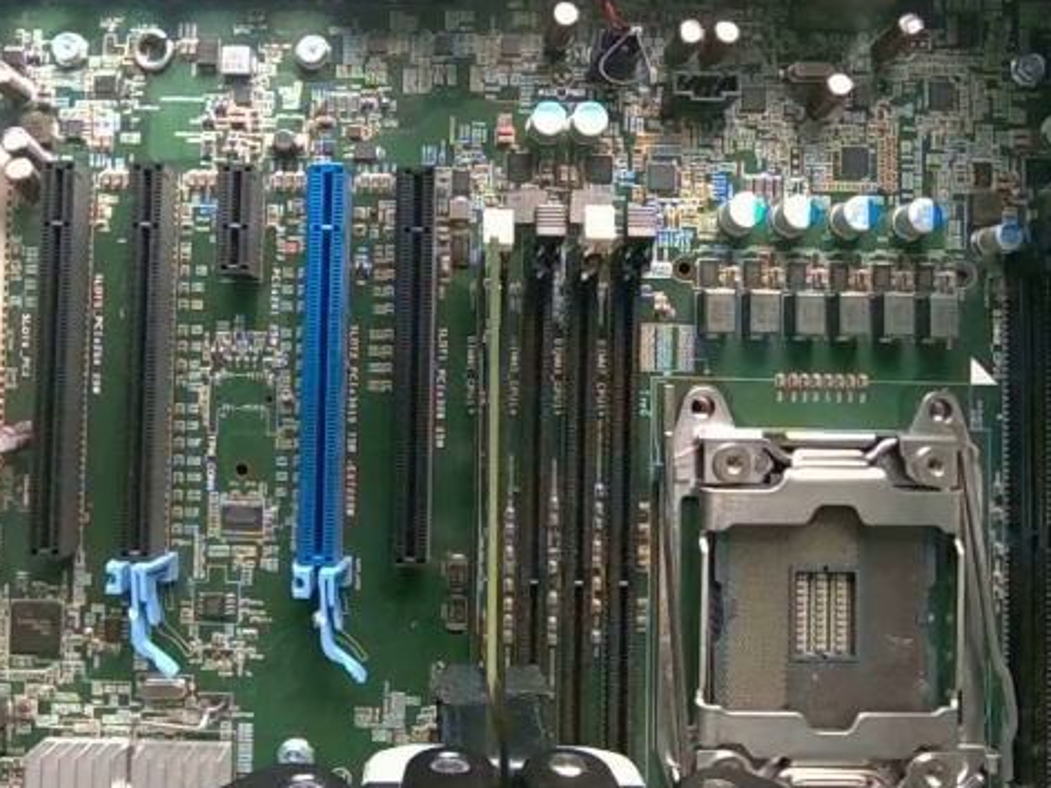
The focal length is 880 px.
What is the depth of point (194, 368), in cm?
20.8
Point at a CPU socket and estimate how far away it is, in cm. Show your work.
Position in the image: (829, 586)
Edges: (661, 611), (981, 616)
Span in pixels = sqrt((981 - 661)^2 + (616 - 611)^2) = 320 px
True span: about 7.5 cm
Depth = focal length * true span / span in pixels = 880 * 7.5 / 320 = 20.6 cm
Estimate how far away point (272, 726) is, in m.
0.204
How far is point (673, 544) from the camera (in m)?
0.204
